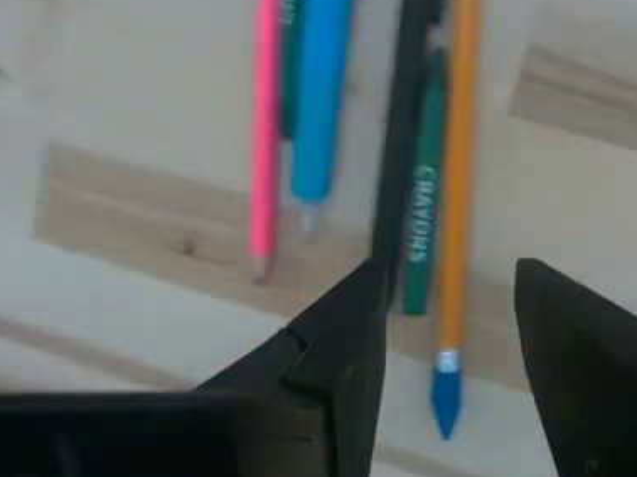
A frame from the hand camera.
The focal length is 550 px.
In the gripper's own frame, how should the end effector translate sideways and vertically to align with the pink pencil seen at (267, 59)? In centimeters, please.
It's 5 cm to the left and 3 cm up in the gripper's frame.

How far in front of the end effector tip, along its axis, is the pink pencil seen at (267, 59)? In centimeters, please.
That'd be 8 cm.

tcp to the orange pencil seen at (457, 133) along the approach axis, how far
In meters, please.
That'd be 0.07 m.

